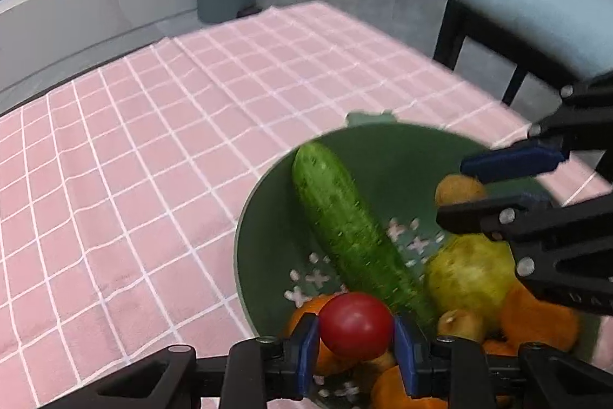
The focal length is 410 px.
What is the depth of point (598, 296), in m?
0.107
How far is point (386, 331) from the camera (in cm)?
15.8
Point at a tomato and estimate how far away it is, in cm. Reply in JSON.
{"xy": [355, 325], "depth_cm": 15.5}
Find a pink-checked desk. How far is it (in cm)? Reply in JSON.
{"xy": [88, 167], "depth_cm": 30.2}
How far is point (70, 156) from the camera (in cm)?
30.7
